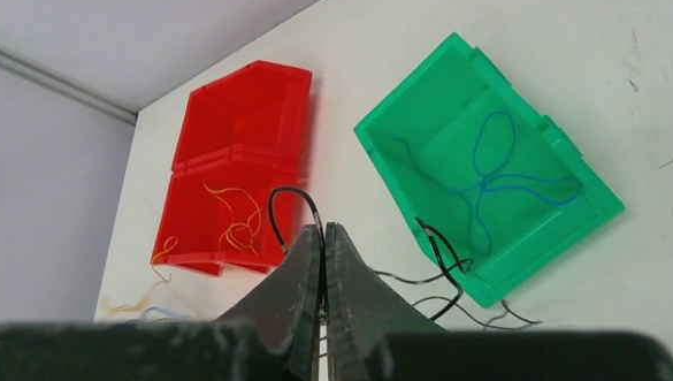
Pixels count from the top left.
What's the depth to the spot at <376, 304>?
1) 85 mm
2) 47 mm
1
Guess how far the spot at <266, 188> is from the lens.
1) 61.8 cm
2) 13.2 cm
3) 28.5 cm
1
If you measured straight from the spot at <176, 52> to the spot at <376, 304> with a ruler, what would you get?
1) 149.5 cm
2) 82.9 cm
2
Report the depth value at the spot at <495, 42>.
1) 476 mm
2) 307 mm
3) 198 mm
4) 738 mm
1
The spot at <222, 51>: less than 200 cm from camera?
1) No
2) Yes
2
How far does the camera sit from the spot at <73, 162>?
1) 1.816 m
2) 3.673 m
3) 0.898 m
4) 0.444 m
3
